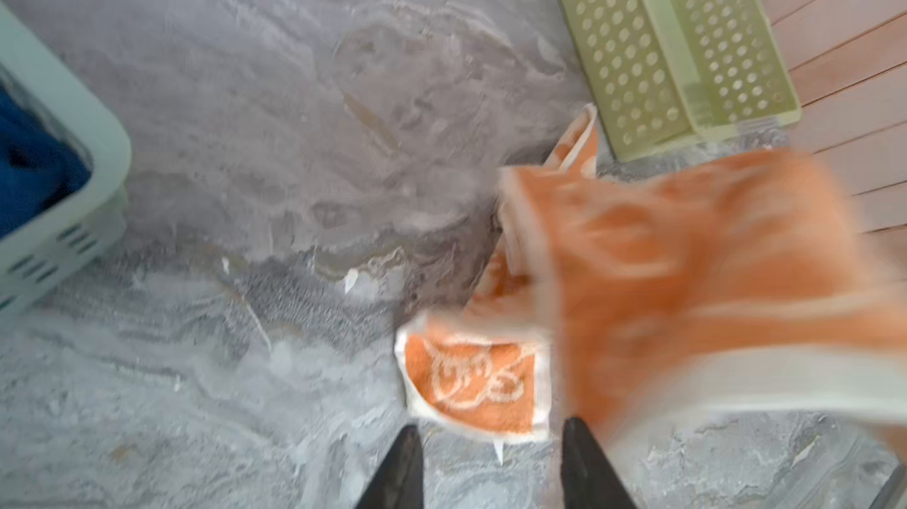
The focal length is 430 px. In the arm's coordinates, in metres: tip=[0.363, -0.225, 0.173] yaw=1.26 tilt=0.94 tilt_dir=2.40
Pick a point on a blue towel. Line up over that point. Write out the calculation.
Blue towel: pixel (34, 173)
Spot straight below the gripper: (332, 403)
Gap right in the picture ≈ -0.117 m
Gap up in the picture ≈ 0.075 m
Picture right, in the arm's axes = (cos(yaw), sin(yaw)) = (cos(1.26), sin(1.26)) = (0.306, 0.952)
Picture up, in the arm's axes = (-sin(yaw), cos(yaw)) = (-0.952, 0.306)
Move = gap right × picture right + gap up × picture up = -0.117 × (0.306, 0.952) + 0.075 × (-0.952, 0.306) = (-0.107, -0.088) m
New position = tip + move = (0.363, -0.225) + (-0.107, -0.088) = (0.256, -0.313) m
Length of the move = √((-0.107)² + (-0.088)²) = 0.139 m
Lined up already (within 0.02 m)? 0.139 ≥ 0.02, so no
